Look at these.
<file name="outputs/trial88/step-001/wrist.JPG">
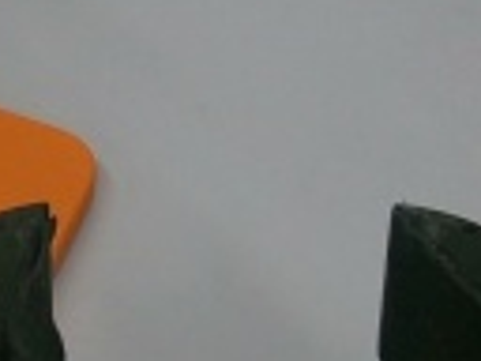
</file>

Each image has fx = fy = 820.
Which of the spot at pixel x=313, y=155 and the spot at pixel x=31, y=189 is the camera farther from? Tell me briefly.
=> It would be the spot at pixel x=313, y=155.
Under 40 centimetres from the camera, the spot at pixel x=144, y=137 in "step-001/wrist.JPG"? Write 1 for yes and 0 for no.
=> 1
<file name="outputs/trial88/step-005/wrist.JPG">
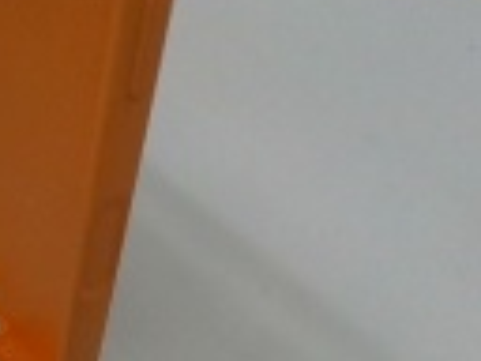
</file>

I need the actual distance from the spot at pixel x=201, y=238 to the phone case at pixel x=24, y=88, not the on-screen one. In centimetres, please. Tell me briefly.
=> About 13.2 centimetres apart.
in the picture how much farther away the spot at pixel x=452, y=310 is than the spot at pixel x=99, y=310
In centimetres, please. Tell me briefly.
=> Close to 11.7 centimetres.
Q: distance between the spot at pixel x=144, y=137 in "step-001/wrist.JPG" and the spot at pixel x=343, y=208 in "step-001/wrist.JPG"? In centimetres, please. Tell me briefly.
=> ~6.2 centimetres
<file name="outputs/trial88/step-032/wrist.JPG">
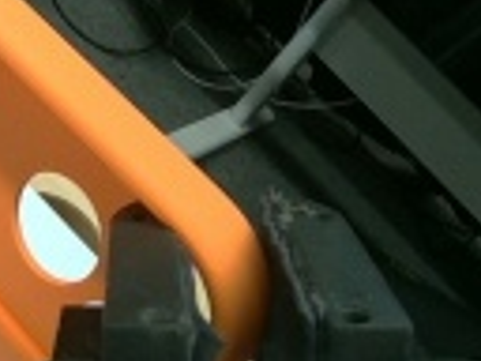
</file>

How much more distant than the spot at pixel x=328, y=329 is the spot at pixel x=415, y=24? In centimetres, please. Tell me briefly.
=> 158.4 centimetres, approximately.
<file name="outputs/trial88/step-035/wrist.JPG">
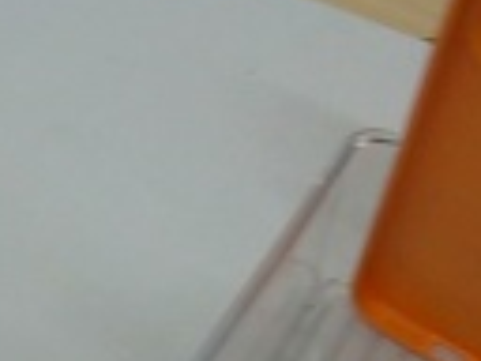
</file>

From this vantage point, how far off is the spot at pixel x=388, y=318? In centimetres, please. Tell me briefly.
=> Somewhere near 27.4 centimetres.
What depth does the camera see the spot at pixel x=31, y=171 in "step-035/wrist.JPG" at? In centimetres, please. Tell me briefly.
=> 31.4 centimetres.
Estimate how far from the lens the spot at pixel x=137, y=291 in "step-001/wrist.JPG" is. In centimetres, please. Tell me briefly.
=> It's roughly 21.5 centimetres from the lens.
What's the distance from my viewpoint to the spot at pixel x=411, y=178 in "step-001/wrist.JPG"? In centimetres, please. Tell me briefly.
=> Depth: 25.2 centimetres.
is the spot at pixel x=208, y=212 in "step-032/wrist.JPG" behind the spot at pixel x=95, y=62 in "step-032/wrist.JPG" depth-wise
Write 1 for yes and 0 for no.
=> 0
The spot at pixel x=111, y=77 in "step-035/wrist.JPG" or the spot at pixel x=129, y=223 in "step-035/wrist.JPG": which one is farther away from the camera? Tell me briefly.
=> The spot at pixel x=111, y=77 in "step-035/wrist.JPG" is farther.
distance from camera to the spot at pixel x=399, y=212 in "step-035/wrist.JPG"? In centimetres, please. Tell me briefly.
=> Looks like 24.6 centimetres.
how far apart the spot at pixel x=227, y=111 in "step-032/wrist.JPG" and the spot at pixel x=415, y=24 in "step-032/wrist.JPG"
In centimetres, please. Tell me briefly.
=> Around 41.5 centimetres, point to point.
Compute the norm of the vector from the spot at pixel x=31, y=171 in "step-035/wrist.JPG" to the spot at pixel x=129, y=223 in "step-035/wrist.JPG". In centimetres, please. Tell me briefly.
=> About 4.7 centimetres apart.
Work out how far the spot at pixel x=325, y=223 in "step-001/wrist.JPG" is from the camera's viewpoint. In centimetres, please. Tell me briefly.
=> 23.7 centimetres from the camera.
